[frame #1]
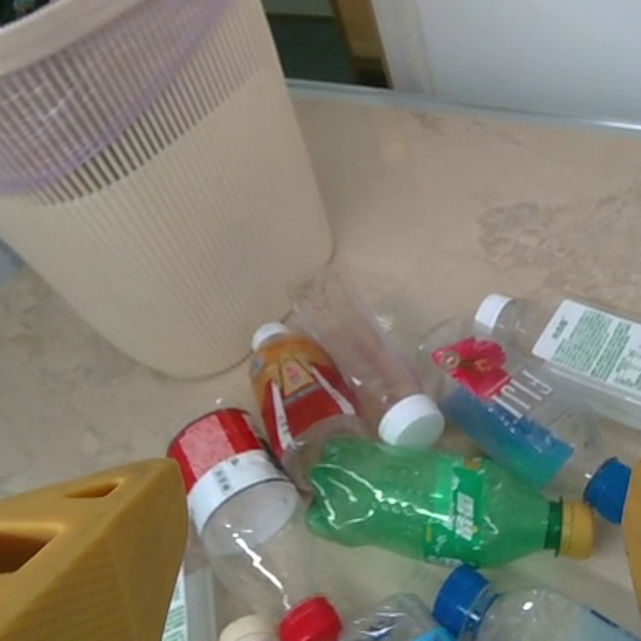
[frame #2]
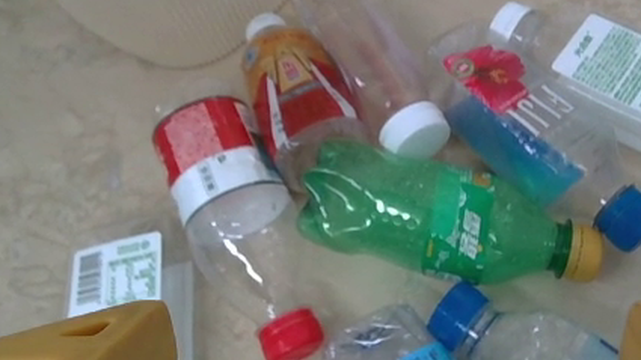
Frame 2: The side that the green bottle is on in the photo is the right.
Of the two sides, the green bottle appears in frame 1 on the right.
